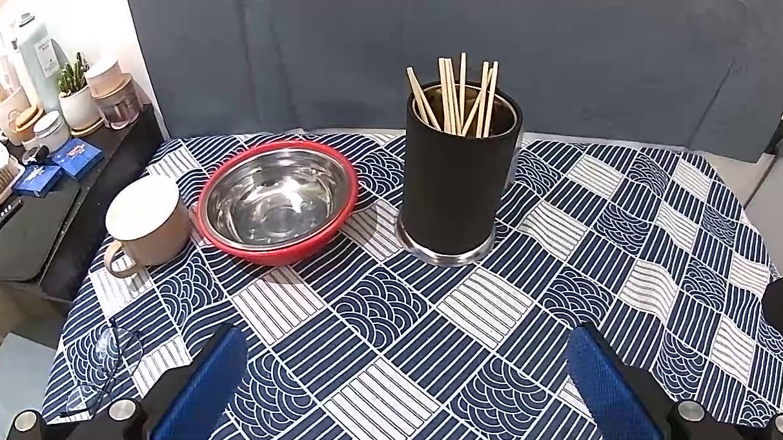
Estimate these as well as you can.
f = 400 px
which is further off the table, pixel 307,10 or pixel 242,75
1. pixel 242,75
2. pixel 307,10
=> 2
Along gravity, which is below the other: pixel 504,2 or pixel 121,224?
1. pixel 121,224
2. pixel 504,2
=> 1
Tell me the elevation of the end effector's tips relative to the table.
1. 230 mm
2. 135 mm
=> 1
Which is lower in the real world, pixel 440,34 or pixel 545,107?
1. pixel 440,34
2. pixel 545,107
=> 2
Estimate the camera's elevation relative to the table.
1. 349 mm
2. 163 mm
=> 1
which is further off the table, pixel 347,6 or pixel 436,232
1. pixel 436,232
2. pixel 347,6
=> 2
